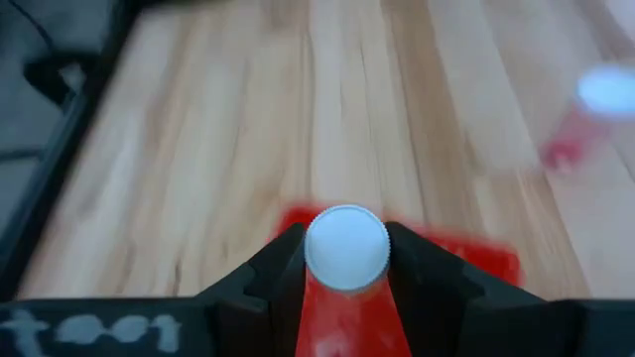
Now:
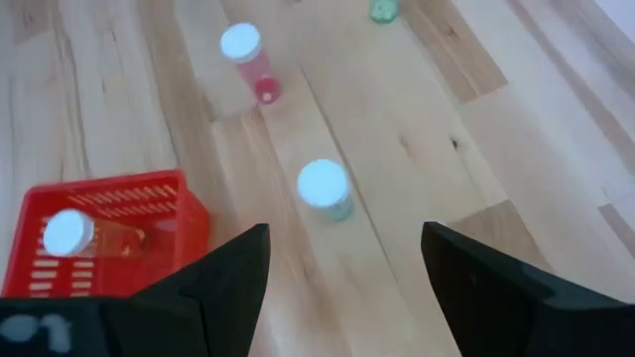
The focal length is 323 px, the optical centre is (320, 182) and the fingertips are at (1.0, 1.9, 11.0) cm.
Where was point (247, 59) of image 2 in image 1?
[602, 115]
